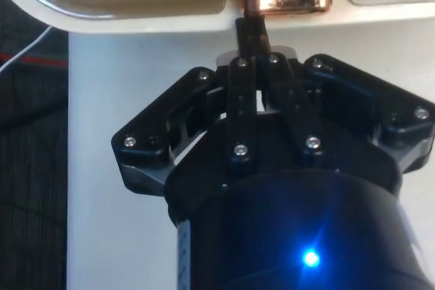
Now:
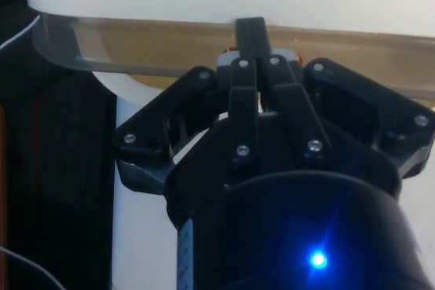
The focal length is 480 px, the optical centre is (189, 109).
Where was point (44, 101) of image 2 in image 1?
[0, 189]
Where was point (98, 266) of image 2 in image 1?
out of view
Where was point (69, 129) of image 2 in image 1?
[28, 221]
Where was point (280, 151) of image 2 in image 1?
moved
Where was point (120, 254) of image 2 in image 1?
out of view
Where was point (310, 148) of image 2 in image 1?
moved
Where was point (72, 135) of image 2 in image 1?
[32, 229]
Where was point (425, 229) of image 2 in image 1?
out of view
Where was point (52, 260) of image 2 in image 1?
out of view
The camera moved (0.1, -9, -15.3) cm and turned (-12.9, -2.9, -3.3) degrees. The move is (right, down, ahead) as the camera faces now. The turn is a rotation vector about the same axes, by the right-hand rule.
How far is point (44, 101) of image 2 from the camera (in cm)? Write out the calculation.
In image 1: (0, 189)
Lens distortion: small
With the camera's turn undone = (0, 189) rotated by (12.9, 2.9, 3.3) degrees = (28, 70)
Parallax in y = 70 − 101 = -31 px
Pixels from centre = 70 − 109 = -39 px
Depth = (focal length × move down − pixels from centre × move ahead) ÷ parallax = (480 × (-9) − (-39) × (-15.3)) ÷ (-31) = (-4320 − 596.7) ÷ (-31) = -4916.7 ÷ (-31) = 158.6 cm
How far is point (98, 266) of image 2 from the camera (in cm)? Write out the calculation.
In image 1: out of view, so can't triangulate
Depth by eye ≈ 177.7 cm
